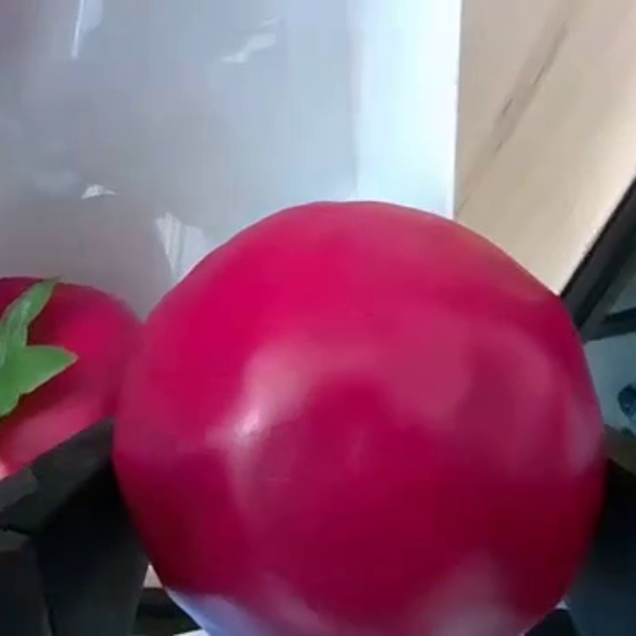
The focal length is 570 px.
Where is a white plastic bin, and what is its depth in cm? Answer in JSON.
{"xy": [138, 121], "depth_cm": 13.7}
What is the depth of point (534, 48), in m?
0.145
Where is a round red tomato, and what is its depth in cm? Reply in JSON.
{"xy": [357, 439], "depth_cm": 6.3}
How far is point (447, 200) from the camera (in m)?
0.160
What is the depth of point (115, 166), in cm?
14.1
